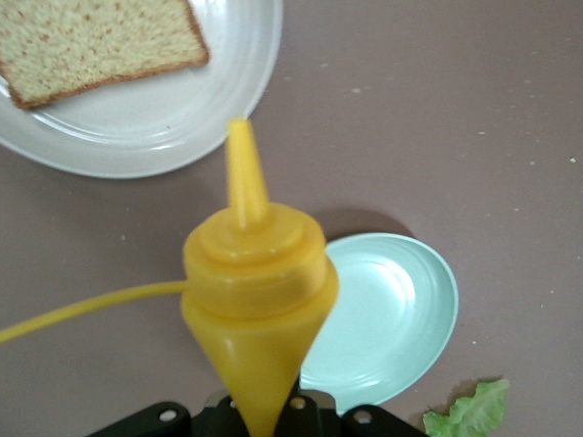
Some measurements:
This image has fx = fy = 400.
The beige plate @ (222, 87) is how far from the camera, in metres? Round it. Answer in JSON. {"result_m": 0.26}
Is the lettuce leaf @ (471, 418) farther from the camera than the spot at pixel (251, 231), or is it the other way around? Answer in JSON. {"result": "lettuce leaf @ (471, 418)"}
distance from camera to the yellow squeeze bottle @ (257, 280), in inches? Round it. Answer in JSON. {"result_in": 6}
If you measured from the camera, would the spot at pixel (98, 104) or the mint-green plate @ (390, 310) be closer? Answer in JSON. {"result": "spot at pixel (98, 104)"}
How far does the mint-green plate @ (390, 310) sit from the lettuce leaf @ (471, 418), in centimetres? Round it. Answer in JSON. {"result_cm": 22}
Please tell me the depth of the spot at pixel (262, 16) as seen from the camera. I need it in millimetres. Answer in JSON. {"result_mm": 248}
